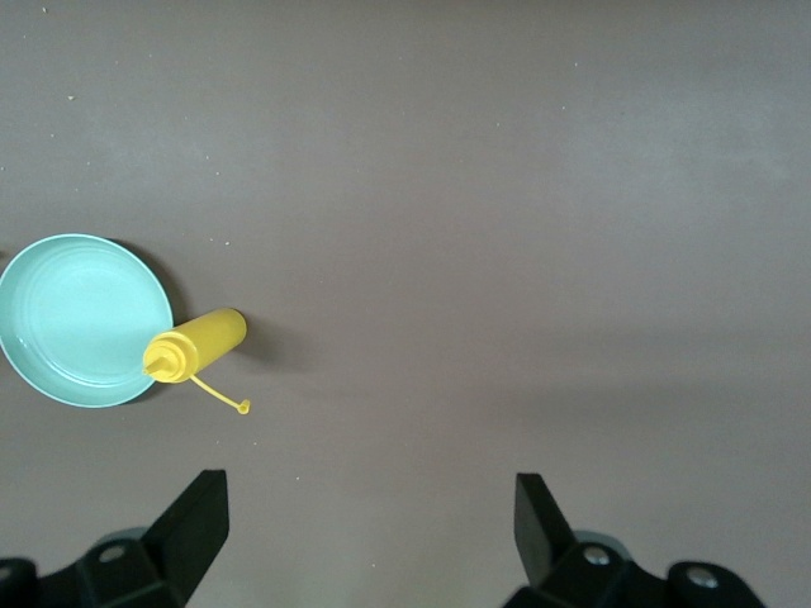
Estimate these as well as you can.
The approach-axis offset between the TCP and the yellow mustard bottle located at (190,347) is 27.1cm.
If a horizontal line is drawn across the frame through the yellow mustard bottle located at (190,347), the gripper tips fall below it.
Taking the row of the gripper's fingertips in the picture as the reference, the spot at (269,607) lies below it.
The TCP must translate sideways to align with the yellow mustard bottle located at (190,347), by 18.0cm to the left.
